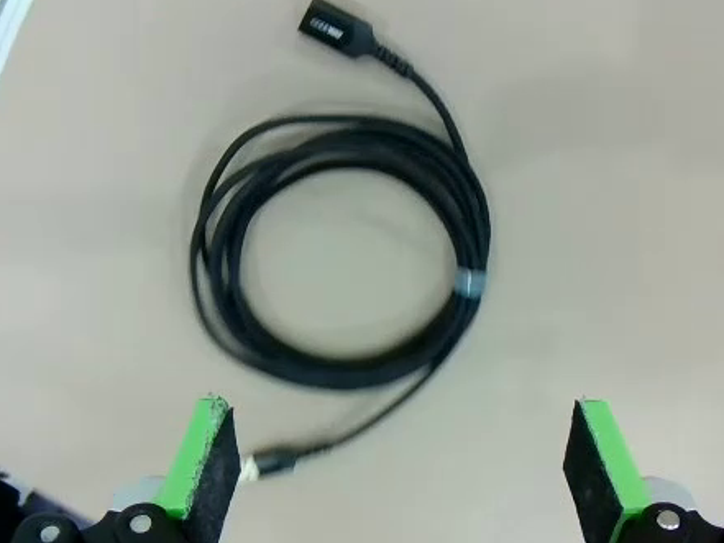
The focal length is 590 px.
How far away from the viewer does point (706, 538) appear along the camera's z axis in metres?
0.087

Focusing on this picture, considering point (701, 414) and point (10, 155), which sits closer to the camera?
point (10, 155)

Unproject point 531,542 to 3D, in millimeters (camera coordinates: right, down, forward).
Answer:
(110, 178, 355)

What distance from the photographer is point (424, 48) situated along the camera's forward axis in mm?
265

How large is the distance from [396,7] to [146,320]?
0.199 m

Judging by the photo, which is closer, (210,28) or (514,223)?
(210,28)

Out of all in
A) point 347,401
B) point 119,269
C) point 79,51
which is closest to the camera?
point 79,51

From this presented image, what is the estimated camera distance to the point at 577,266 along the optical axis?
0.981 feet

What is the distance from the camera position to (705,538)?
0.285 feet

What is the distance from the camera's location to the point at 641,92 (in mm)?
273

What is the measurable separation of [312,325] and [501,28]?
17.4 cm

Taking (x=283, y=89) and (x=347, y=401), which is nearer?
(x=283, y=89)

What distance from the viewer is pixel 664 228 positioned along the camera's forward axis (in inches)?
11.60

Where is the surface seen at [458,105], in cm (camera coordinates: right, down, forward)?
(4.5, -7.8, 27.3)

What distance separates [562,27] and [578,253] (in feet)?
0.380

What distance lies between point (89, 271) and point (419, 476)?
0.709 feet

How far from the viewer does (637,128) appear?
279 millimetres

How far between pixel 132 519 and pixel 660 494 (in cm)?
9.6

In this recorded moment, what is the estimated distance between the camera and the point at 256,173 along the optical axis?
26.4 cm

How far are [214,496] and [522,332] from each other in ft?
0.741

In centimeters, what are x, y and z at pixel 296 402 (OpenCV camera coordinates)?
(-3.5, 7.1, 31.5)

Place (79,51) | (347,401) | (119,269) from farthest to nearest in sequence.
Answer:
(347,401), (119,269), (79,51)

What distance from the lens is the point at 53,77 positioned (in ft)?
0.851
